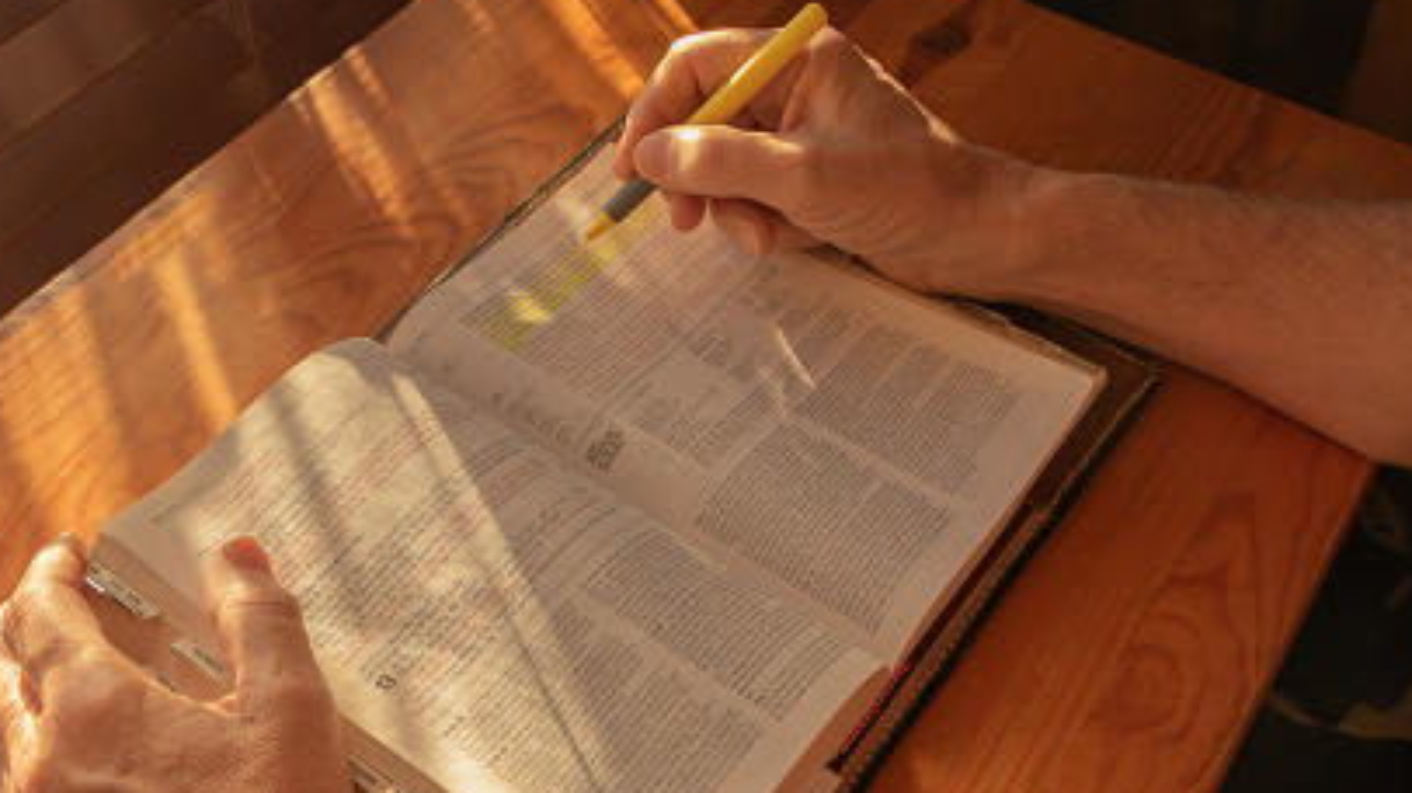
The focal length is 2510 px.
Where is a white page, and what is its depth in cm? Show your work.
Position in the image: (759, 405)
Edge pixels: (446, 286), (1017, 502)
Span in the image = sqrt((1017 - 446)^2 + (502 - 286)^2) = 610 px
Actual span ≈ 21.0 cm
Distance = focal length * actual span / span in the image = 2510 * 21.0 / 610 = 86.4 cm
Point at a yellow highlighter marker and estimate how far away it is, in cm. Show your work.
Position in the image: (721, 106)
Edge pixels: (586, 238), (822, 8)
Span in the image = sqrt((822 - 586)^2 + (238 - 8)^2) = 330 px
Actual span ≈ 11.8 cm
Distance = focal length * actual span / span in the image = 2510 * 11.8 / 330 = 89.8 cm
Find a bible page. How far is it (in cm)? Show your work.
Position in the image: (509, 620)
Edge pixels: (224, 439), (773, 787)
Span in the image = sqrt((773 - 224)^2 + (787 - 439)^2) = 650 px
Actual span ≈ 20.5 cm
Distance = focal length * actual span / span in the image = 2510 * 20.5 / 650 = 79.2 cm
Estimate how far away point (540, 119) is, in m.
1.00
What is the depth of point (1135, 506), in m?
0.87
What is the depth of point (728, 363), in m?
0.88
